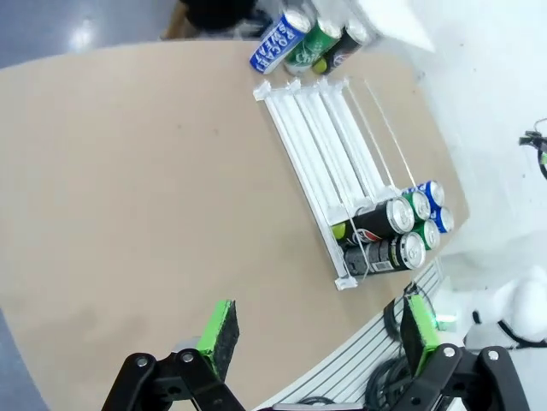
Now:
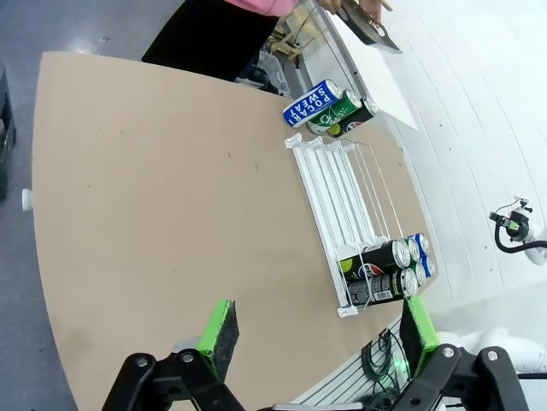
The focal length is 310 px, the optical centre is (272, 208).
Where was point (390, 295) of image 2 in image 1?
[390, 266]
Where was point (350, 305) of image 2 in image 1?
[349, 276]
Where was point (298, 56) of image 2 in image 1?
out of view
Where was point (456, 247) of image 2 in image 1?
[492, 177]
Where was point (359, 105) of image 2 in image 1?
[338, 36]
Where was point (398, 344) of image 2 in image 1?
[427, 297]
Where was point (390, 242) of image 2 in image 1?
[384, 203]
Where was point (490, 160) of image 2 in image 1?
[518, 81]
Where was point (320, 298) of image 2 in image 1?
[310, 272]
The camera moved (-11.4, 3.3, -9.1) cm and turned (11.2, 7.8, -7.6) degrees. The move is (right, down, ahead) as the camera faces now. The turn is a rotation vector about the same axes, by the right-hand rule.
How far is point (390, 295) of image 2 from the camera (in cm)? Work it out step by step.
Same point in image 1: (390, 266)
Lens distortion: too large to triangulate
Depth by eye ≈ 51.8 cm
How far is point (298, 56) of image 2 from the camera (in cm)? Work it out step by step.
Same point in image 1: out of view, so can't triangulate
Depth by eye ≈ 258.3 cm
